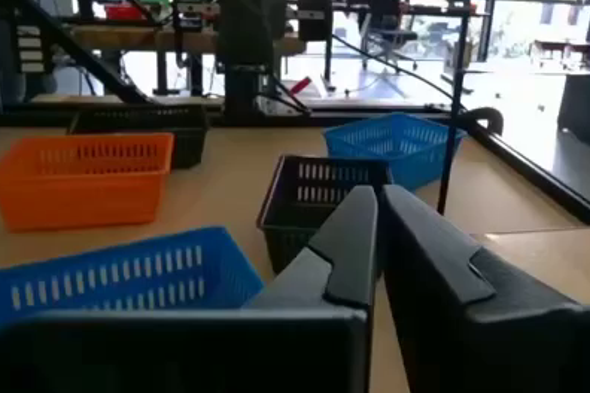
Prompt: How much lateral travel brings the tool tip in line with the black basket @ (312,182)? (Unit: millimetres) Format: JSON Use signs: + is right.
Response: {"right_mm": -44}

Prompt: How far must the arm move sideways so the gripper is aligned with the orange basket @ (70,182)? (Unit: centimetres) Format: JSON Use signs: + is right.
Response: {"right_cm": -25.5}

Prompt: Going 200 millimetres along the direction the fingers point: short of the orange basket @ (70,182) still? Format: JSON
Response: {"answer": true}

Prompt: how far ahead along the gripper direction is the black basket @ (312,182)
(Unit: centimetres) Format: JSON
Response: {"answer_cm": 36.6}

